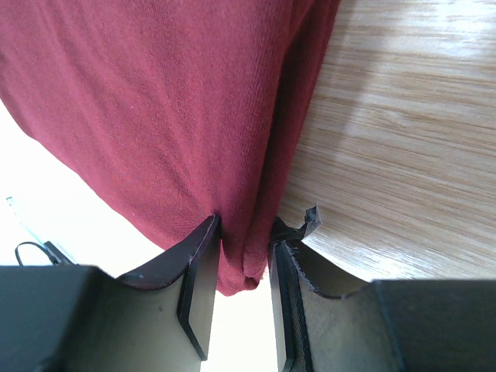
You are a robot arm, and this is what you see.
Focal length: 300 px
- the maroon cloth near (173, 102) approach depth from the jaw tips (inches): 1
- the maroon cloth lateral displacement from the jaws (inches; positive means right): -1
